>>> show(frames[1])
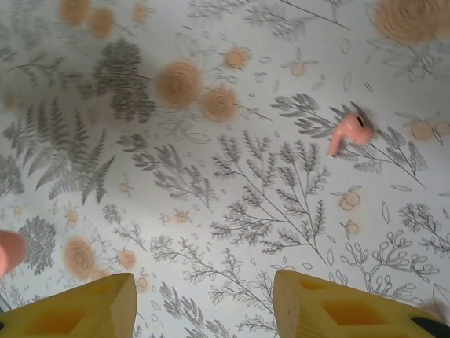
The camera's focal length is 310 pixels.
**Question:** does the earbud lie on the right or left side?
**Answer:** right

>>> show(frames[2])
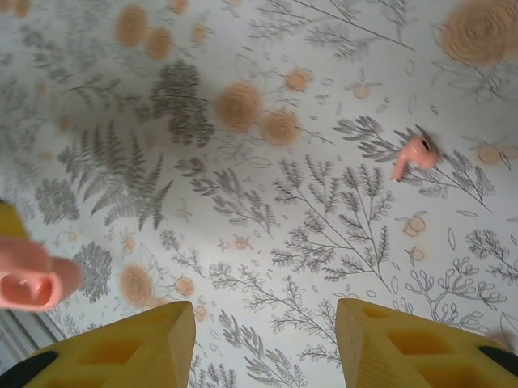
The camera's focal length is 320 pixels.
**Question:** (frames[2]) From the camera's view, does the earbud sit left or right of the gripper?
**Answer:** right

